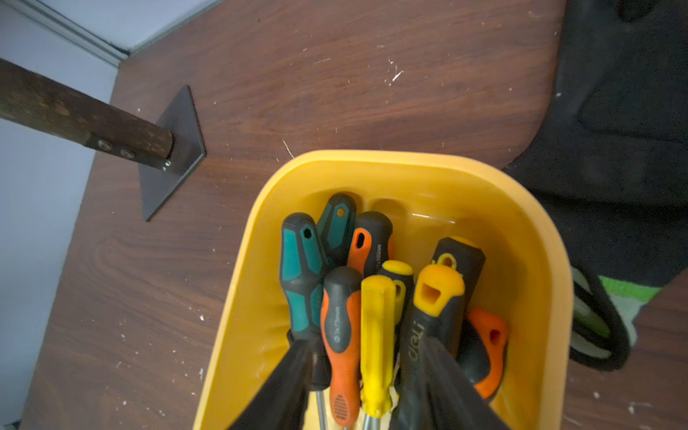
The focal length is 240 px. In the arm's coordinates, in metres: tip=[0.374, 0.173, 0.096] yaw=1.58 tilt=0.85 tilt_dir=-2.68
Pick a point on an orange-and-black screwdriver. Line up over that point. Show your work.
Orange-and-black screwdriver: at (340, 314)
Going straight down, the gripper lands at: (394, 340)
Offset right in the image ≈ -0.025 m
Offset up in the image ≈ 0.011 m
Image right, in the arm's axes = (cos(yaw), sin(yaw)) = (cos(1.58), sin(1.58)) = (-0.009, 1.000)
Image up, in the arm's axes = (-sin(yaw), cos(yaw)) = (-1.000, -0.009)
Move = offset right * image right + offset up * image up = -0.025 * (-0.009, 1.000) + 0.011 * (-1.000, -0.009) = (-0.011, -0.025) m
Target = tip + move = (0.374, 0.173) + (-0.011, -0.025) = (0.363, 0.148) m
Length of the move = sqrt((-0.011)^2 + (-0.025)^2) = 0.027 m
Lined up to begin with (within 0.02 m)? 0.027 >= 0.02, so no
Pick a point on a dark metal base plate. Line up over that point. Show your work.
Dark metal base plate: at (161, 182)
Going straight down, the gripper lands at: (394, 340)
Offset right in the image ≈ -0.361 m
Offset up in the image ≈ 0.161 m
Image right, in the arm's axes = (cos(yaw), sin(yaw)) = (cos(1.58), sin(1.58)) = (-0.009, 1.000)
Image up, in the arm's axes = (-sin(yaw), cos(yaw)) = (-1.000, -0.009)
Move = offset right * image right + offset up * image up = -0.361 * (-0.009, 1.000) + 0.161 * (-1.000, -0.009) = (-0.158, -0.362) m
Target = tip + move = (0.374, 0.173) + (-0.158, -0.362) = (0.216, -0.189) m
Length of the move = sqrt((-0.158)^2 + (-0.362)^2) = 0.395 m
Lined up to begin with (within 0.02 m)? 0.395 >= 0.02, so no
